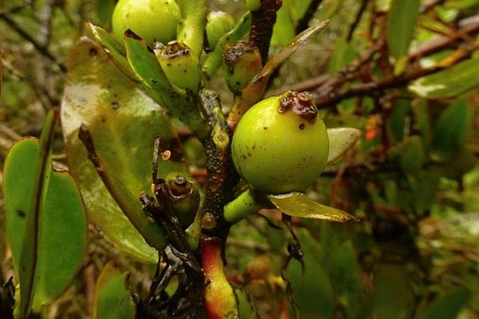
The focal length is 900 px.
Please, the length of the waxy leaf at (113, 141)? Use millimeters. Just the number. 34
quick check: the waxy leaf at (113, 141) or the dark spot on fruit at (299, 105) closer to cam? dark spot on fruit
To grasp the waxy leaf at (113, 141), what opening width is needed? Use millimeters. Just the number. 16
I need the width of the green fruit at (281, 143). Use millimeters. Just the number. 12
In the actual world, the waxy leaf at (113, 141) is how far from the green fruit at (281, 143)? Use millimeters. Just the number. 35
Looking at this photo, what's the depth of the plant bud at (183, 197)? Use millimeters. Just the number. 115
